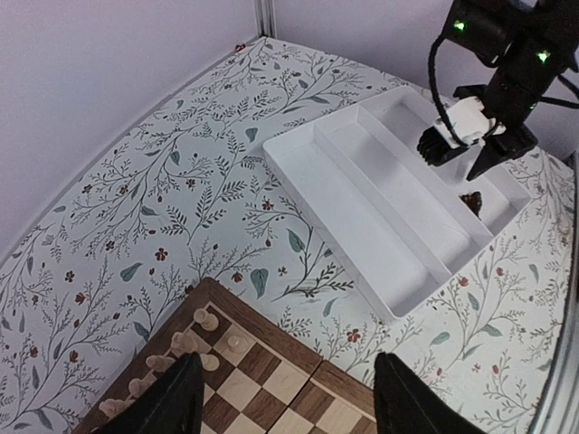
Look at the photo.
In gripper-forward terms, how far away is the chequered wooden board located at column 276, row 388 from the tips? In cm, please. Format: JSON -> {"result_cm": 9.0}
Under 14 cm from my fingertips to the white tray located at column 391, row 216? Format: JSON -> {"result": false}
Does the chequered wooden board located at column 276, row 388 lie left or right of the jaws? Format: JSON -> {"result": "left"}
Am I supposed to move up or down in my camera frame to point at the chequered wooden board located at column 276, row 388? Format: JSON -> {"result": "down"}
